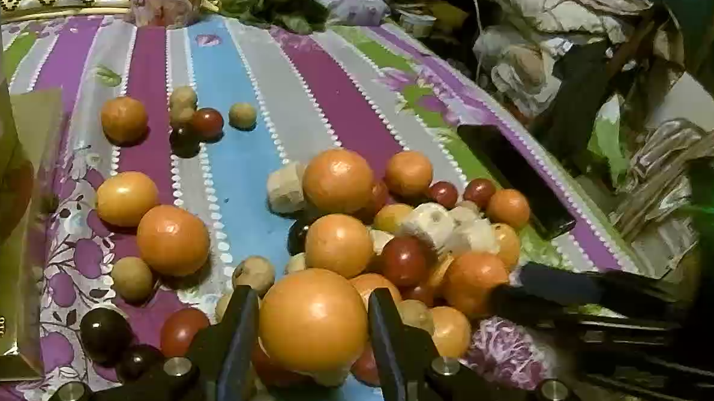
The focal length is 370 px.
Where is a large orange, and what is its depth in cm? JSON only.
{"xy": [312, 320], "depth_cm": 10.4}
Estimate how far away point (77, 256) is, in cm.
17.5
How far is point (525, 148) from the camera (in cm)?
40.8
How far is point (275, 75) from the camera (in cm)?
39.8
